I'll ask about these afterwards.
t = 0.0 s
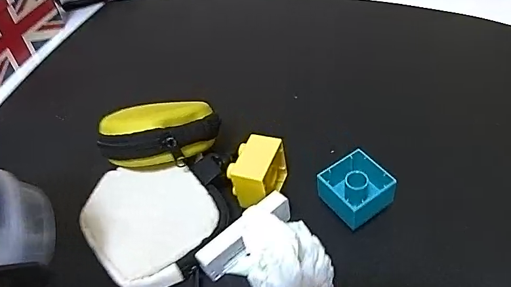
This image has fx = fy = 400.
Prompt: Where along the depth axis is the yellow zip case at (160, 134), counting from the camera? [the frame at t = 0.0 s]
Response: Around 21.7cm.

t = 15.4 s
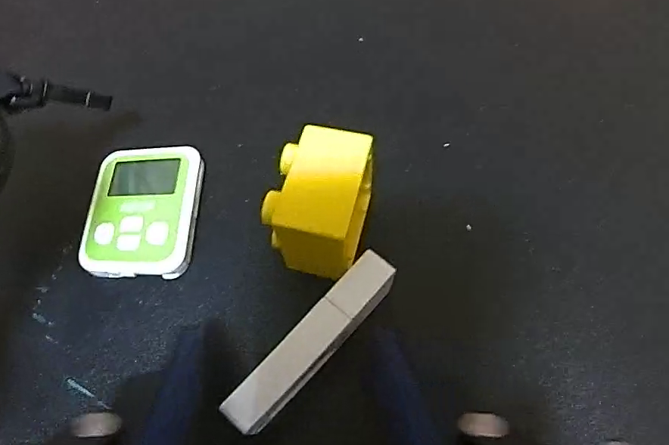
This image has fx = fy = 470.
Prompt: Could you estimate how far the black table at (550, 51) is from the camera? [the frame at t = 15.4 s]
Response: The depth is 16.9cm.

